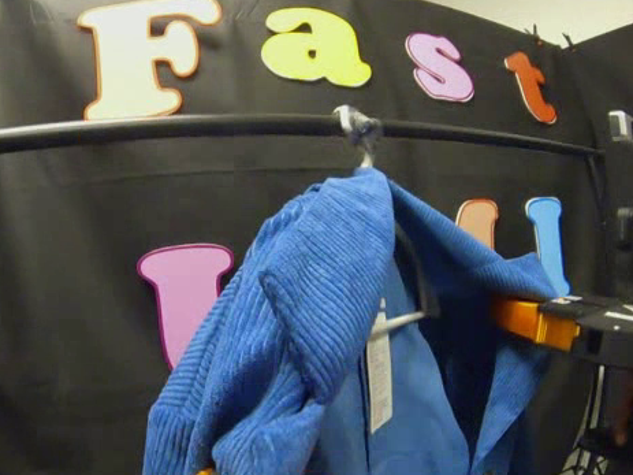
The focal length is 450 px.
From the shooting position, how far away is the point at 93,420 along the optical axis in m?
0.518

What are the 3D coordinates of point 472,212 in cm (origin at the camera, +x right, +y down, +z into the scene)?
(31.0, -5.8, 82.5)

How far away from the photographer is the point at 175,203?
62.0 centimetres

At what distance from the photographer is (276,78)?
72.4 centimetres

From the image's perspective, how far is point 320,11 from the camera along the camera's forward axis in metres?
0.801

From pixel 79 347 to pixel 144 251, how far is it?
0.611 feet

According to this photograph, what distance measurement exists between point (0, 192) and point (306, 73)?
1.864 ft

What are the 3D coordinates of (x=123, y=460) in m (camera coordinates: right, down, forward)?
(-0.276, 0.379, 0.524)

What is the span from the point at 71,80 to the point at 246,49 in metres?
0.311

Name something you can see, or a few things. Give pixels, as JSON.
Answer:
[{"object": "shirt", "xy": [301, 345]}]

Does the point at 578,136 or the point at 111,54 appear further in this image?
the point at 578,136

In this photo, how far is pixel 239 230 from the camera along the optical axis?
2.136ft

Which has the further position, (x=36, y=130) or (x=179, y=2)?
(x=179, y=2)

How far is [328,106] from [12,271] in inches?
23.99

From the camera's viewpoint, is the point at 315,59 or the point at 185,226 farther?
the point at 315,59

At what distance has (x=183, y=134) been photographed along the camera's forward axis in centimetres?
25.9

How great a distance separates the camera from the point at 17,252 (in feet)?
1.680

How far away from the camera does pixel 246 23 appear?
2.387 ft
